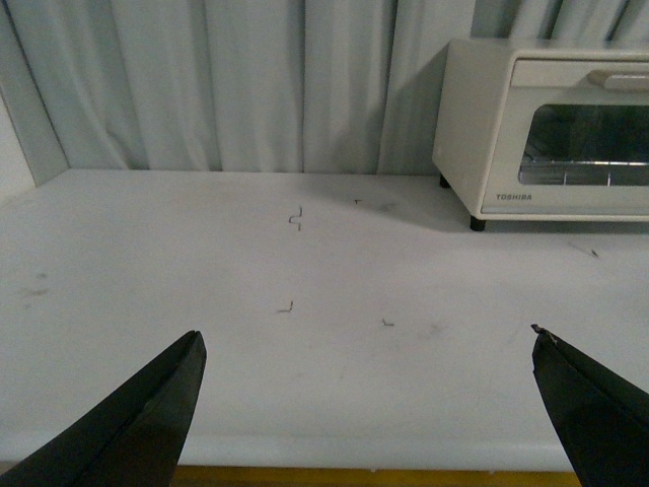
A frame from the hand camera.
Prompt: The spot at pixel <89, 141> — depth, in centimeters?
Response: Approximately 64.9 cm

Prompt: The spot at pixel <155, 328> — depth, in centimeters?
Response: Approximately 37.2 cm

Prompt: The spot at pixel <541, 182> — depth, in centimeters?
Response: Approximately 47.5 cm

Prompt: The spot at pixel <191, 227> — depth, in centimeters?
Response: Approximately 54.0 cm

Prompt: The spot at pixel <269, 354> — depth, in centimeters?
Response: Approximately 34.4 cm

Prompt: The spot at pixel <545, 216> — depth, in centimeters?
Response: Approximately 48.4 cm

